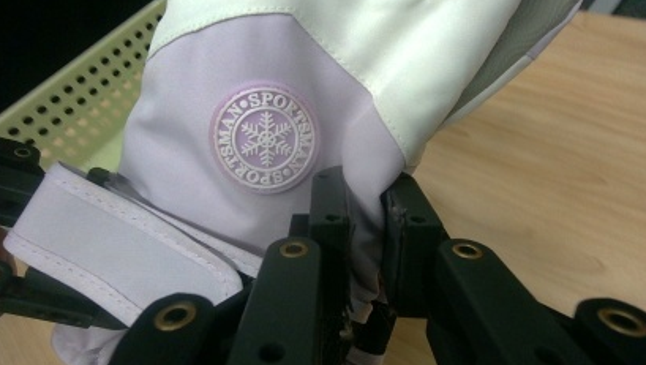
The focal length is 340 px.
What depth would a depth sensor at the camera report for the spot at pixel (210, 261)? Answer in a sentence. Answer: It's 0.090 m away.
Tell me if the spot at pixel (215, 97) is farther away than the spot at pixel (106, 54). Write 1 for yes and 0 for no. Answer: 0
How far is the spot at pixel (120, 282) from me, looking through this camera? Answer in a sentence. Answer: That's 0.089 m.
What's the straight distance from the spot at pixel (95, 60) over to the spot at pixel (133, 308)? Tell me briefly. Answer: Around 0.339 m, point to point.
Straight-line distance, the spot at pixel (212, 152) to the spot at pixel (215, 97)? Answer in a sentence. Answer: The distance is about 0.015 m.
